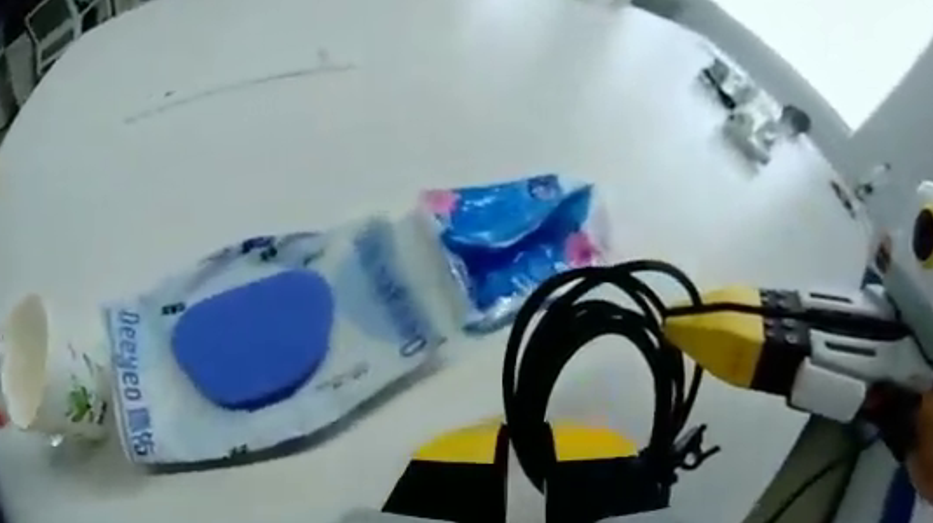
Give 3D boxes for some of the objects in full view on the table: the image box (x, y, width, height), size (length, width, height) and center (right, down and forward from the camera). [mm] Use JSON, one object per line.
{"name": "blue plastic tissue pack", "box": [419, 174, 190, 159], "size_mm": [162, 105, 39], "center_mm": [44, -32, 266]}

